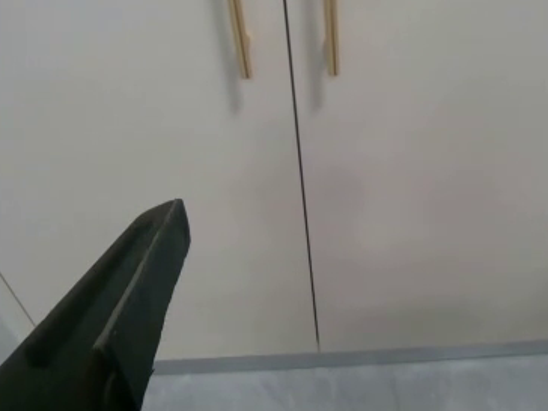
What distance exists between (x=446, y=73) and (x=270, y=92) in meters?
0.17

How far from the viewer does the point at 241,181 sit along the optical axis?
1.780 ft

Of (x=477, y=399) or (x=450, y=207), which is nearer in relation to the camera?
(x=450, y=207)

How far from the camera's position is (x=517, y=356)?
789 millimetres

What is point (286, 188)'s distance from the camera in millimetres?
544

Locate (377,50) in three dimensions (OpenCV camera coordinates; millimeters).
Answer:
(94, -141, 444)

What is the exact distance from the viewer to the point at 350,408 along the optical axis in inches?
30.19

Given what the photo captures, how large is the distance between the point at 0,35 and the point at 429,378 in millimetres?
740

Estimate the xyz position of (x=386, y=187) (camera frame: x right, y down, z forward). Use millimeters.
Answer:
(125, -20, 534)

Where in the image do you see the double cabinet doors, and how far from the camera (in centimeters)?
(461, 139), 49.1 centimeters

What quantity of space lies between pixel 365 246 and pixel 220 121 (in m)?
0.23

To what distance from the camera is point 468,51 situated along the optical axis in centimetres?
43.6

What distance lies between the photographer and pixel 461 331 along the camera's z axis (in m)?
0.68

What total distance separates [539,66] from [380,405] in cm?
56.7

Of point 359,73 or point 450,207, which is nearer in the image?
point 359,73

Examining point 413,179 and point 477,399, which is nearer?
point 413,179

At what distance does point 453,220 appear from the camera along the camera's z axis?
1.823 feet

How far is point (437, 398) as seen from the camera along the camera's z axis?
75.6 cm
